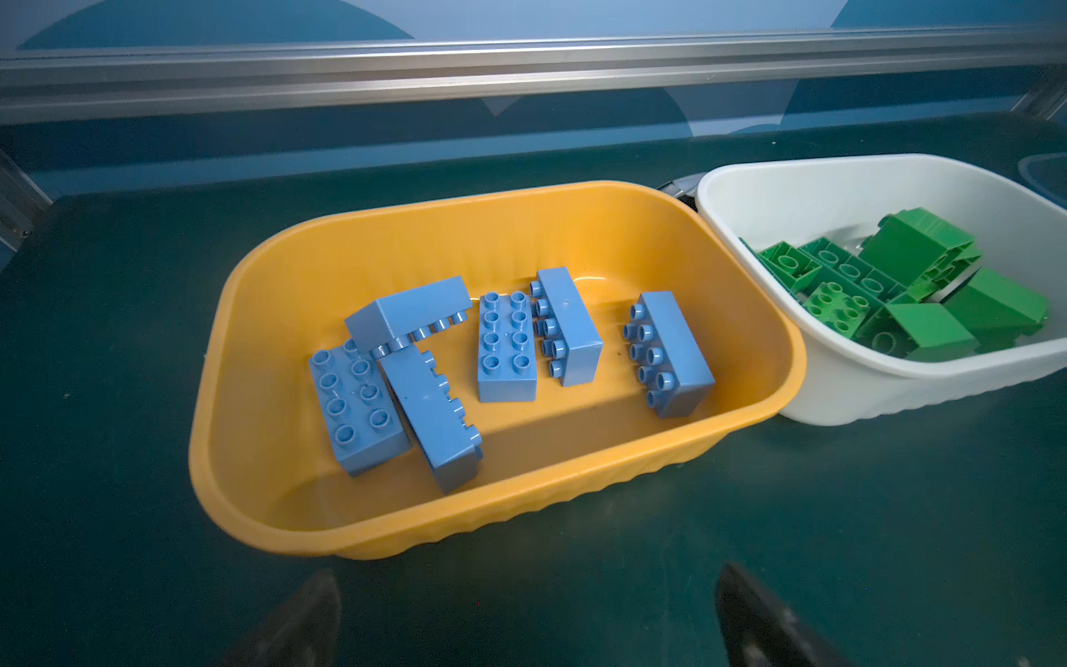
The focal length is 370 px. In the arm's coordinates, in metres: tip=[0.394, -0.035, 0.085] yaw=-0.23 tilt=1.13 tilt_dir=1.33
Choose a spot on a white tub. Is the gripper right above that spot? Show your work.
White tub: at (866, 398)
Spot straight below the gripper: (515, 619)
Offset right in the image ≈ 0.161 m
Offset up in the image ≈ 0.077 m
Image right, in the arm's axes = (cos(yaw), sin(yaw)) = (cos(-0.23), sin(-0.23)) = (0.974, -0.228)
Image up, in the arm's axes = (-sin(yaw), cos(yaw)) = (0.228, 0.974)
Move = offset right * image right + offset up * image up = 0.161 * (0.974, -0.228) + 0.077 * (0.228, 0.974) = (0.174, 0.038) m
New position = tip + move = (0.394, -0.035) + (0.174, 0.038) = (0.568, 0.003) m
Length of the move = sqrt(0.174^2 + 0.038^2) = 0.178 m
Lined up (within 0.02 m)? 0.178 >= 0.02, so no
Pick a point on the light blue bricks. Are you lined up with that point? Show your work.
Light blue bricks: at (507, 346)
Spot straight below the gripper: (515, 619)
Offset right in the image ≈ -0.006 m
Offset up in the image ≈ 0.117 m
Image right, in the arm's axes = (cos(yaw), sin(yaw)) = (cos(-0.23), sin(-0.23)) = (0.974, -0.228)
Image up, in the arm's axes = (-sin(yaw), cos(yaw)) = (0.228, 0.974)
Move = offset right * image right + offset up * image up = -0.006 * (0.974, -0.228) + 0.117 * (0.228, 0.974) = (0.021, 0.115) m
New position = tip + move = (0.394, -0.035) + (0.021, 0.115) = (0.415, 0.080) m
Length of the move = sqrt(0.021^2 + 0.115^2) = 0.117 m
Lined up (within 0.02 m)? 0.117 >= 0.02, so no
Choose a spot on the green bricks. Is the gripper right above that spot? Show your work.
Green bricks: at (924, 332)
Spot straight below the gripper: (515, 619)
Offset right in the image ≈ 0.225 m
Offset up in the image ≈ 0.122 m
Image right, in the arm's axes = (cos(yaw), sin(yaw)) = (cos(-0.23), sin(-0.23)) = (0.974, -0.228)
Image up, in the arm's axes = (-sin(yaw), cos(yaw)) = (0.228, 0.974)
Move = offset right * image right + offset up * image up = 0.225 * (0.974, -0.228) + 0.122 * (0.228, 0.974) = (0.247, 0.068) m
New position = tip + move = (0.394, -0.035) + (0.247, 0.068) = (0.641, 0.033) m
Length of the move = sqrt(0.247^2 + 0.068^2) = 0.256 m
Lined up (within 0.02 m)? 0.256 >= 0.02, so no
